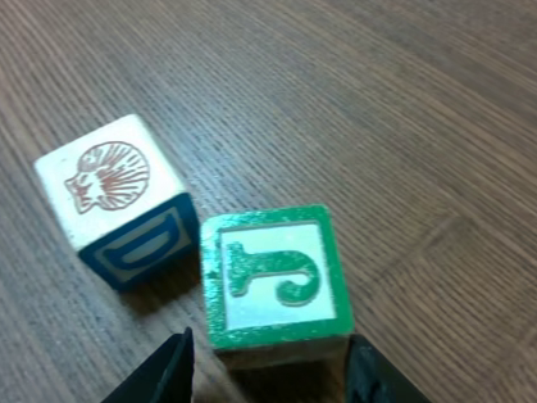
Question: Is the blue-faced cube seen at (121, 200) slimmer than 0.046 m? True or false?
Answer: true

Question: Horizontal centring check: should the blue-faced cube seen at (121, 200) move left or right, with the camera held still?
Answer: right

